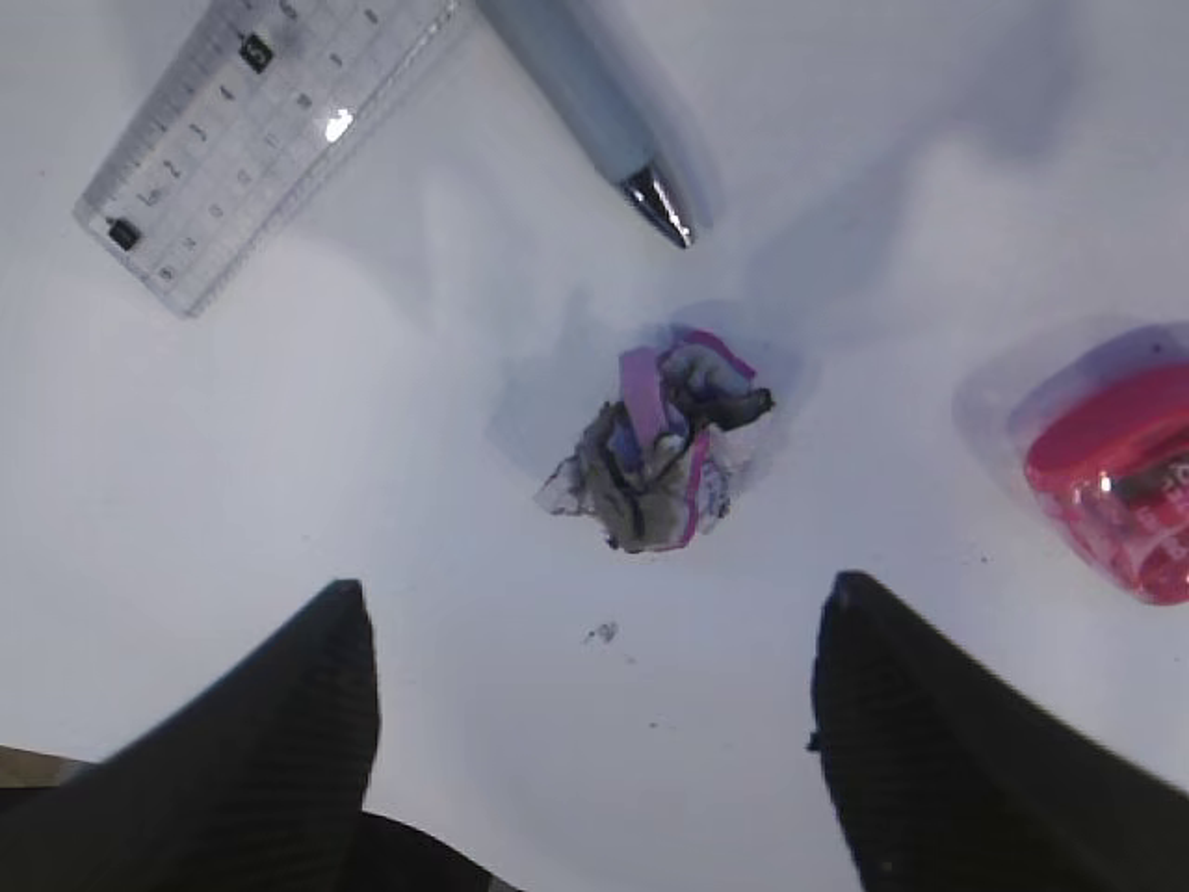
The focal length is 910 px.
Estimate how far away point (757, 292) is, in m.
0.167
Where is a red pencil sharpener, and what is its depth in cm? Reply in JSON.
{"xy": [1108, 469], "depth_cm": 15.6}
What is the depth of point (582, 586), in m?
0.202
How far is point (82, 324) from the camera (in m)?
0.190
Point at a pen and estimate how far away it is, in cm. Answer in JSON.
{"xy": [543, 36], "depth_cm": 14.5}
